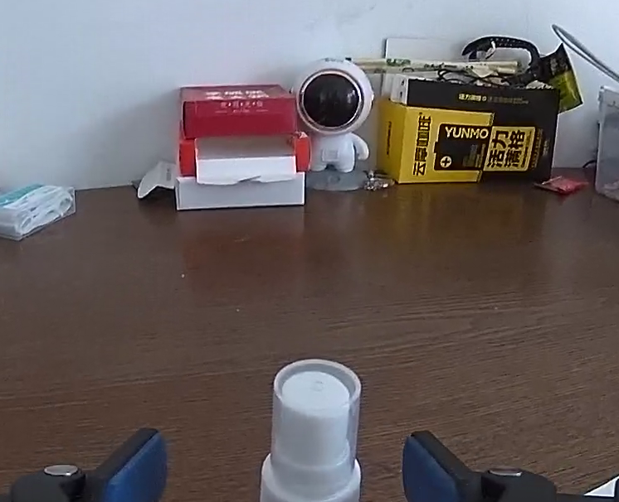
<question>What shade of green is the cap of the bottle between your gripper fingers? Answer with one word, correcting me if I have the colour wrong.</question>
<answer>White</answer>
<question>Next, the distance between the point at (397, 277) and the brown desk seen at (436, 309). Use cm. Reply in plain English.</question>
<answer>Straight line: 5.2 centimetres.</answer>
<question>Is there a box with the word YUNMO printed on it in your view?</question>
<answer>Yes, there is</answer>
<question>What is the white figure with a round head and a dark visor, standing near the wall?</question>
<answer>An astronaut figurine</answer>
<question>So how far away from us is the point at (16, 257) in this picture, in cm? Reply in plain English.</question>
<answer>Looks like 44.6 centimetres.</answer>
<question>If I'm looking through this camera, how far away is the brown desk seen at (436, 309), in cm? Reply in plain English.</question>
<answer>It's about 38.7 centimetres away.</answer>
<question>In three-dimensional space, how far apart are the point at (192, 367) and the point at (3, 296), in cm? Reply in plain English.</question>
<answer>That's roughly 16.4 centimetres.</answer>
